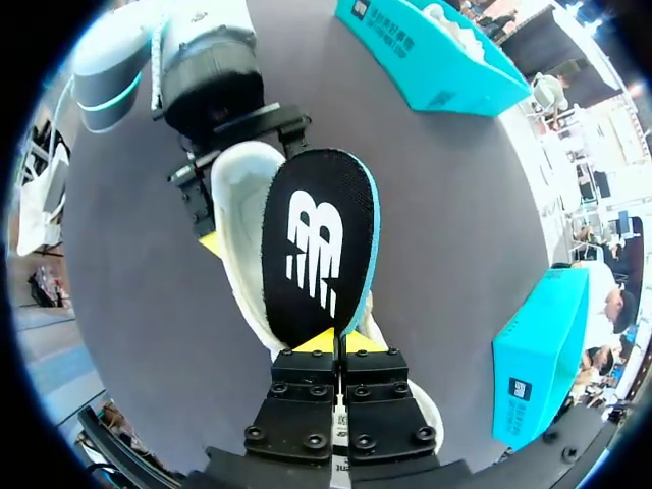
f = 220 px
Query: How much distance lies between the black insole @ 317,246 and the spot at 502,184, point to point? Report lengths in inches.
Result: 16.3 inches
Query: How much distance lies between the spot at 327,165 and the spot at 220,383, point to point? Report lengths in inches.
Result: 9.8 inches
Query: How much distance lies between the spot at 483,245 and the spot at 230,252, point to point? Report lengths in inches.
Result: 13.4 inches
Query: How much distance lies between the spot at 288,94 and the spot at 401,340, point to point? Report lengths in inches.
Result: 13.9 inches
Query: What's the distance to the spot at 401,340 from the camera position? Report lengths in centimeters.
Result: 24.0 centimeters
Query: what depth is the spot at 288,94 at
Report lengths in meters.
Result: 0.227 meters
